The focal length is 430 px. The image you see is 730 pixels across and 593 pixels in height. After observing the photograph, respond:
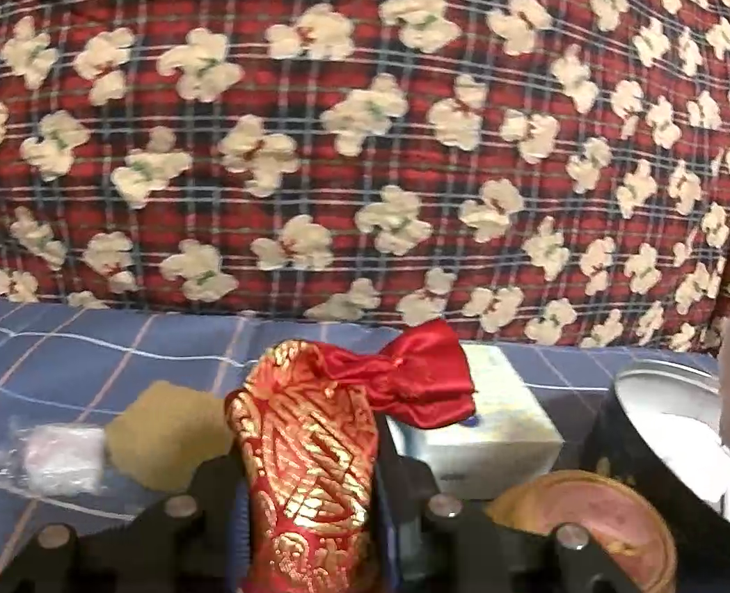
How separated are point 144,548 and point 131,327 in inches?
14.41

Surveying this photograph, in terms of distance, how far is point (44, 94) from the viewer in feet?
0.962

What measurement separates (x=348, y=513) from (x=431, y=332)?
0.072 metres

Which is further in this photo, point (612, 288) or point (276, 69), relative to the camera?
point (612, 288)

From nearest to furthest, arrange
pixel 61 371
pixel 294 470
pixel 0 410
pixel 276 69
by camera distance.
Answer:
1. pixel 294 470
2. pixel 0 410
3. pixel 61 371
4. pixel 276 69

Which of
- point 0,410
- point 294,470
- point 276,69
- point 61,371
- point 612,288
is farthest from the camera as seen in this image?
point 612,288

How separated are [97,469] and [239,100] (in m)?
0.318

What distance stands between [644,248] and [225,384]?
1.855 ft

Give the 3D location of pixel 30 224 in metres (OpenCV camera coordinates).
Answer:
(-0.354, -0.084, 0.349)

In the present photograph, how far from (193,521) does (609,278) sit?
1.940 feet

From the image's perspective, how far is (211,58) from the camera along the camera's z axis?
12.64 inches

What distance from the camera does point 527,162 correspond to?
1.408 feet

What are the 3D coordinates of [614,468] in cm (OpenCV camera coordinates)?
(17.0, 10.9, 23.2)

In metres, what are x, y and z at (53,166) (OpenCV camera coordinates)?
(-0.301, -0.135, 0.324)

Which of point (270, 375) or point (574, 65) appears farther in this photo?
point (574, 65)

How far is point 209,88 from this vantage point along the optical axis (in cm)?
33.1

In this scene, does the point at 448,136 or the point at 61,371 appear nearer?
the point at 61,371

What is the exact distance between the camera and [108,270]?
0.391m

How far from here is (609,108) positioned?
42.5 centimetres

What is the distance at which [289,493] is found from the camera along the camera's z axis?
0.085 m

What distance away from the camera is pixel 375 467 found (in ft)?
0.308

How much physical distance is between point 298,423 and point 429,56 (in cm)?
37.9

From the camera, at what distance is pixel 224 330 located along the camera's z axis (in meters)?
0.409
